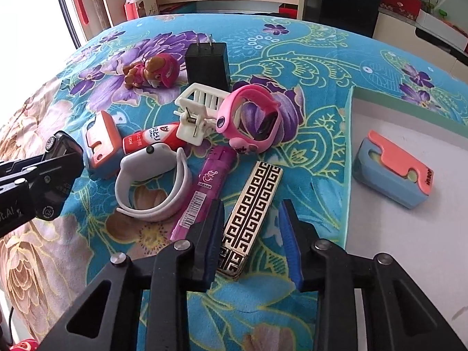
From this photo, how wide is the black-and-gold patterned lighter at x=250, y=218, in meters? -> The real width of the black-and-gold patterned lighter at x=250, y=218 is roughly 0.022m.
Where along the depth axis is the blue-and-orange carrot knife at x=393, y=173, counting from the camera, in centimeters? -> Along the camera's viewing axis, the blue-and-orange carrot knife at x=393, y=173 is 13.0cm out.
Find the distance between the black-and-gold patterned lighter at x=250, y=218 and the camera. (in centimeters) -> The camera is separated from the black-and-gold patterned lighter at x=250, y=218 by 13.1cm.
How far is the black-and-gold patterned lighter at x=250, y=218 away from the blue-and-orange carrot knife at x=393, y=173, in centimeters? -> The actual distance between the black-and-gold patterned lighter at x=250, y=218 and the blue-and-orange carrot knife at x=393, y=173 is close to 10.9cm.
